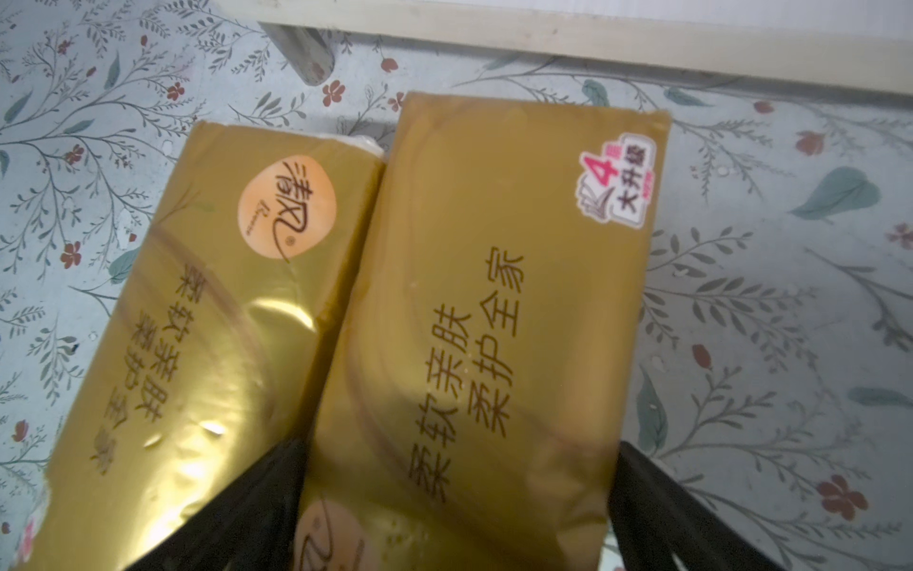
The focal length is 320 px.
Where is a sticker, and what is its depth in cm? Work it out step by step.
Pixel: (616, 181)
Opposite edges: (611, 221), (621, 136)
Size in the image = √((621 − 611)² + (221 − 136)²) = 86 px
Actual size ≈ 2.3 cm
Distance from the camera = focal length × actual size / size in the image = 320 × 2.3 / 86 = 8.6 cm
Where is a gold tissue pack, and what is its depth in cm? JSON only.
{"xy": [204, 381], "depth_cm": 9.2}
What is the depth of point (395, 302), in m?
0.09
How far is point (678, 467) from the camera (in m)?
0.13
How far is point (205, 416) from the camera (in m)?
0.09
